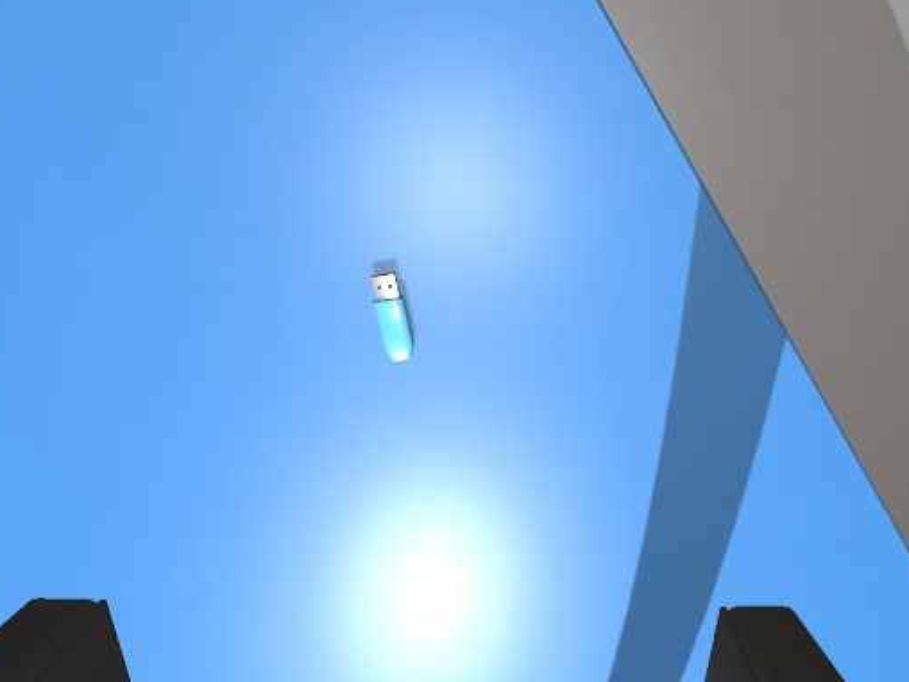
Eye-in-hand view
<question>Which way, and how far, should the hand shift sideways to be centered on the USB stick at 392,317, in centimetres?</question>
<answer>Left by 4.5 centimetres</answer>
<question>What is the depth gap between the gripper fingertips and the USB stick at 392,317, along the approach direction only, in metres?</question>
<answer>Approximately 0.244 metres</answer>
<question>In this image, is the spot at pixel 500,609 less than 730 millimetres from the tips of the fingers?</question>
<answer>Yes</answer>
